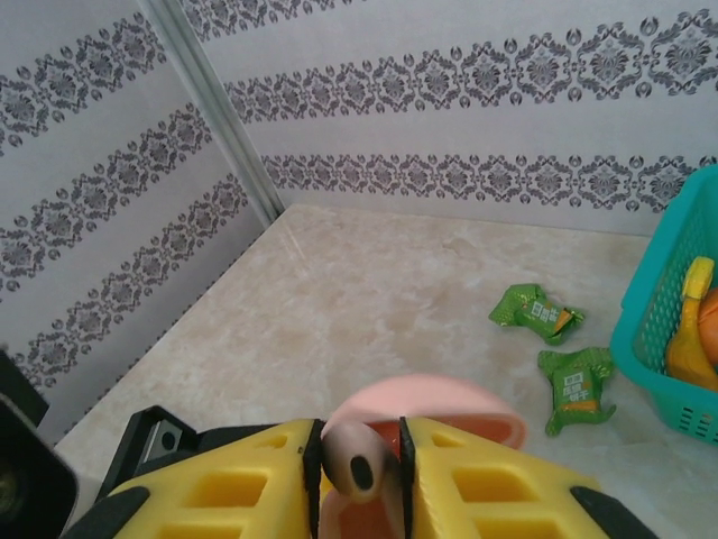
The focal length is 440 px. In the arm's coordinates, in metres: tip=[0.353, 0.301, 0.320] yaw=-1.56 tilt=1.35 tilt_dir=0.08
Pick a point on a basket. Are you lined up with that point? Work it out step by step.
Basket: at (687, 233)
Spot straight below the gripper: (362, 441)
Error right in the image ≈ 0.231 m
Error up in the image ≈ 0.265 m
Image right, in the arm's axes = (cos(yaw), sin(yaw)) = (cos(-1.56), sin(-1.56)) = (0.011, -1.000)
Image up, in the arm's axes = (-sin(yaw), cos(yaw)) = (1.000, 0.011)
Move = error right · image right + error up · image up = 0.231 · (0.011, -1.000) + 0.265 · (1.000, 0.011) = (0.268, -0.228) m
Goal = tip + move = (0.353, 0.301) + (0.268, -0.228) = (0.621, 0.073) m
Length of the move = √(0.268² + (-0.228)²) = 0.352 m
Lined up (within 0.02 m)? 0.352 ≥ 0.02, so no
